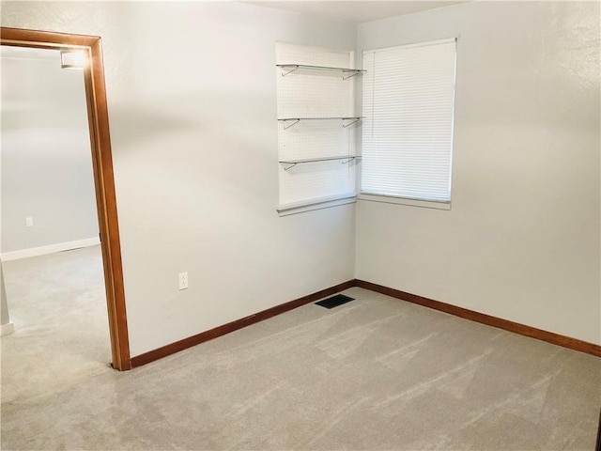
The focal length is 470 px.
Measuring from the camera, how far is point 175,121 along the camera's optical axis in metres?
2.97

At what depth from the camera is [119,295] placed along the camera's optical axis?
2863mm

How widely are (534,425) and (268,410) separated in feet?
4.43

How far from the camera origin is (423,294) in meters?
3.95

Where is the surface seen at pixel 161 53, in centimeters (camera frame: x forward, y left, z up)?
(285, 84, 104)

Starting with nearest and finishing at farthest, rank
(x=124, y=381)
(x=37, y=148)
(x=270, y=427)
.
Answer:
(x=270, y=427) → (x=124, y=381) → (x=37, y=148)

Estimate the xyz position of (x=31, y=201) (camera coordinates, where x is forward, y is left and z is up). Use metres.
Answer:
(5.65, 3.23, 0.29)

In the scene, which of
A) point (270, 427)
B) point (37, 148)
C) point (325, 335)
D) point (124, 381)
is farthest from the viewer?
point (37, 148)

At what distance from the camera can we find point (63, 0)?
2.41 meters

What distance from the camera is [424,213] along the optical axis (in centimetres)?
382

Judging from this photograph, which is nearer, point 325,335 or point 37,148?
point 325,335

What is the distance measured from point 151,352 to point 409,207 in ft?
7.49

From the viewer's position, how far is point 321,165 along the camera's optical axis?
13.1 ft

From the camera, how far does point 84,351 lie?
3205 mm

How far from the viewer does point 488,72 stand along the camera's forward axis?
3.27 meters

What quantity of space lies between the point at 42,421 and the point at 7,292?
7.94ft

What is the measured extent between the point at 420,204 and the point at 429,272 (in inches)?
22.5

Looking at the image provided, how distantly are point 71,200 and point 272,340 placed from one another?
3.93 m

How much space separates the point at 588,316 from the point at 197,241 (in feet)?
8.60

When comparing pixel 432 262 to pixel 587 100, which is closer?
pixel 587 100

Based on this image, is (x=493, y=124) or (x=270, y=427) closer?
(x=270, y=427)

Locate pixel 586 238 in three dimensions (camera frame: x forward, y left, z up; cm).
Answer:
(299, -182, -8)

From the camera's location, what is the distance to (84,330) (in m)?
3.55
